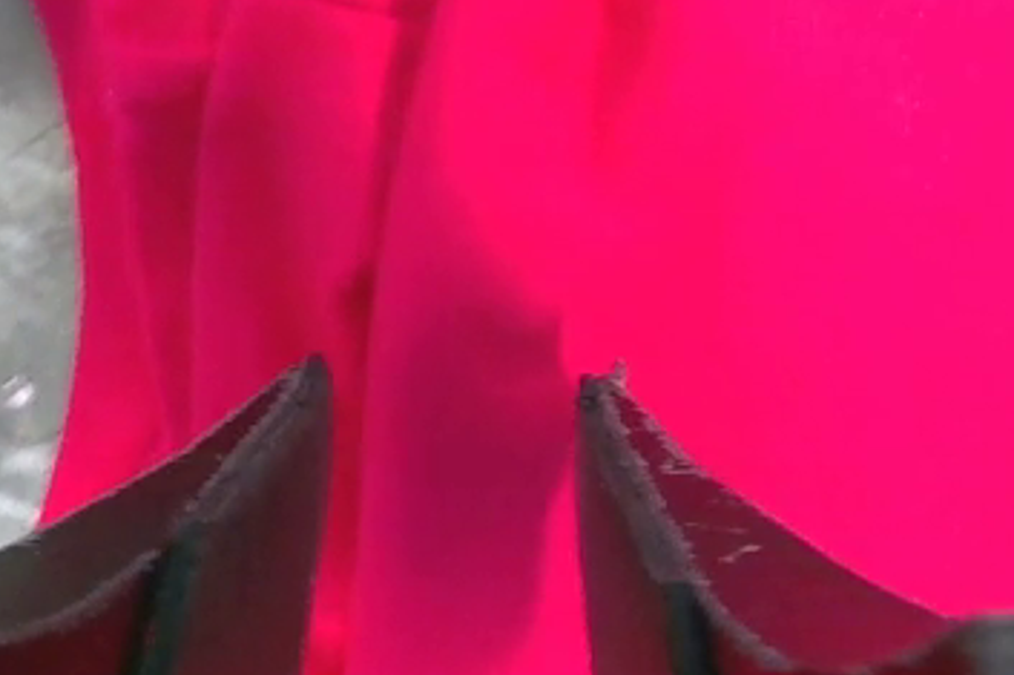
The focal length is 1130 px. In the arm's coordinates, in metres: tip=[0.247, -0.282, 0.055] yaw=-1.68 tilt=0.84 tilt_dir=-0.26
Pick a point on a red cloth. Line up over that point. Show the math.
Red cloth: at (521, 41)
Spot straight below the gripper: (438, 380)
Error right in the image ≈ 0.013 m
Error up in the image ≈ 0.050 m
Image right, in the arm's axes = (cos(yaw), sin(yaw)) = (cos(-1.68), sin(-1.68)) = (-0.109, -0.994)
Image up, in the arm's axes = (-sin(yaw), cos(yaw)) = (0.994, -0.109)
Move = error right · image right + error up · image up = 0.013 · (-0.109, -0.994) + 0.050 · (0.994, -0.109) = (0.048, -0.018) m
Goal = tip + move = (0.247, -0.282) + (0.048, -0.018) = (0.295, -0.300) m
Distance to move = √(0.048² + (-0.018)²) = 0.051 m
Lined up before moving (within 0.02 m)? 0.051 ≥ 0.02, so no
